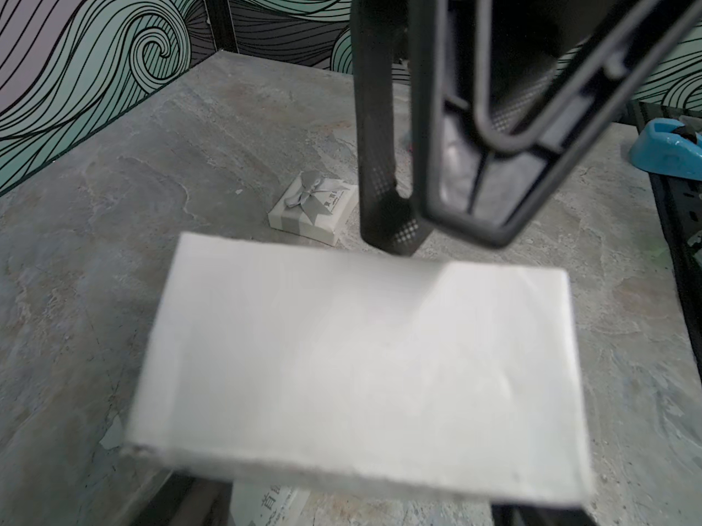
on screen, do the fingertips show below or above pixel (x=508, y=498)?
above
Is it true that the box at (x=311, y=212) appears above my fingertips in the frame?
yes
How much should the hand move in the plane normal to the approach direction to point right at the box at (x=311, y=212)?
left by 5.2 centimeters and down by 7.9 centimeters
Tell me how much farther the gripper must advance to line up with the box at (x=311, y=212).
28.4 centimeters
